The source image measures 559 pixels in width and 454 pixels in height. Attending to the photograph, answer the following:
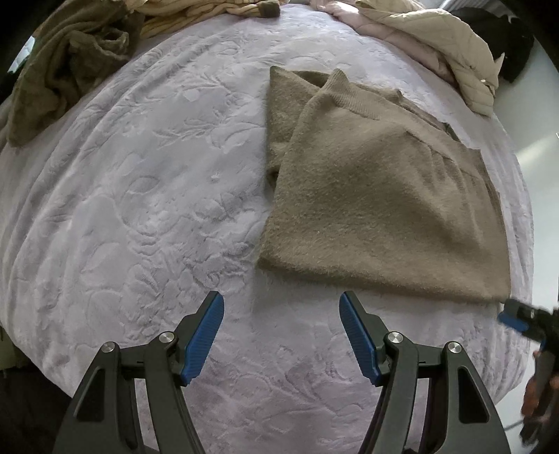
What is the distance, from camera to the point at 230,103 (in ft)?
0.64

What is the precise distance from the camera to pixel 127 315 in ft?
0.41

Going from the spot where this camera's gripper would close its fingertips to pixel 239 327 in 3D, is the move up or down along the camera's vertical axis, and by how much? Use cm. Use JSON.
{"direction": "down", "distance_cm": 3.0}

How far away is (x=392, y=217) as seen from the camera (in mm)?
185

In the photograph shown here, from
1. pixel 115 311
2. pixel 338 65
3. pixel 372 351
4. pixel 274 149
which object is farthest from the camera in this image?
pixel 338 65

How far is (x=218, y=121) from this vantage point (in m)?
0.19

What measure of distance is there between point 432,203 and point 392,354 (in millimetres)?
191

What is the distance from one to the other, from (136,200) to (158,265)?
0.204 ft

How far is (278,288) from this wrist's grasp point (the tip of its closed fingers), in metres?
0.03

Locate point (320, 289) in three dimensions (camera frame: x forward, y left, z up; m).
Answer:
(0.159, -0.030, -0.039)

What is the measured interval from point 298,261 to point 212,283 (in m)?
0.07

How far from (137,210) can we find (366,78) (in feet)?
1.17

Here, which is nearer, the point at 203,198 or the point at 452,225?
the point at 203,198

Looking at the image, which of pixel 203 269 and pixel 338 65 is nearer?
pixel 203 269

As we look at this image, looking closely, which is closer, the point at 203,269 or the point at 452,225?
the point at 203,269

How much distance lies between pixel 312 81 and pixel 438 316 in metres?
0.31

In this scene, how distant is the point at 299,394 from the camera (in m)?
0.13

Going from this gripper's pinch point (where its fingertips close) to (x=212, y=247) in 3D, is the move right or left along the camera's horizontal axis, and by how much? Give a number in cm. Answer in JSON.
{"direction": "left", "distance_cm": 5.2}

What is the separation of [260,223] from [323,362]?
121mm

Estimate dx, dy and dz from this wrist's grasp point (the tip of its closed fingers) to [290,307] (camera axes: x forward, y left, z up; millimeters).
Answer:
(23, -6, -17)

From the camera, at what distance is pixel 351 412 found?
0.14 m

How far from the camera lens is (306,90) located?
0.20 metres

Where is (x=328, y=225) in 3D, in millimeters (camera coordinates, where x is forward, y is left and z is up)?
(172, -37, 10)

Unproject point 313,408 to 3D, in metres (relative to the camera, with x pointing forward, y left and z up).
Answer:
(0.133, -0.026, -0.138)

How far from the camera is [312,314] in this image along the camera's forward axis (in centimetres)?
15.4

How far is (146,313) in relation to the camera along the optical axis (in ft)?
0.43

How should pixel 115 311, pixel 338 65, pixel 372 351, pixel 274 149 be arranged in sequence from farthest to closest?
1. pixel 338 65
2. pixel 274 149
3. pixel 115 311
4. pixel 372 351
